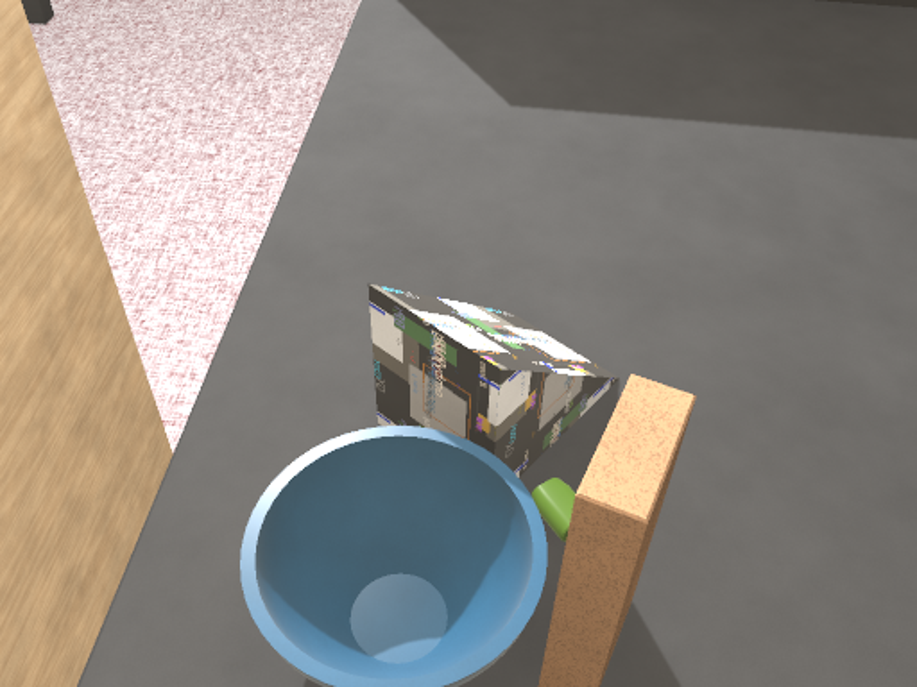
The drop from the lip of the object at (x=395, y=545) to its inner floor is 5.1 cm.
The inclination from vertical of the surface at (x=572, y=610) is 0°.
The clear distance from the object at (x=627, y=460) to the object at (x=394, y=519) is 0.6 cm.
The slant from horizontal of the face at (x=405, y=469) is 67°.
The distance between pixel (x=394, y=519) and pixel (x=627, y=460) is 13.3 cm.
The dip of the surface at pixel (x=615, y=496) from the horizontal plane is 1°.
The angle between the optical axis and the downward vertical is 44°.
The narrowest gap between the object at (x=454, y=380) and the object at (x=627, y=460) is 5.1 cm.
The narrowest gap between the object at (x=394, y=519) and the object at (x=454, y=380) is 1.3 cm.
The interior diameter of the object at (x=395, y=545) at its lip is 9.4 cm.
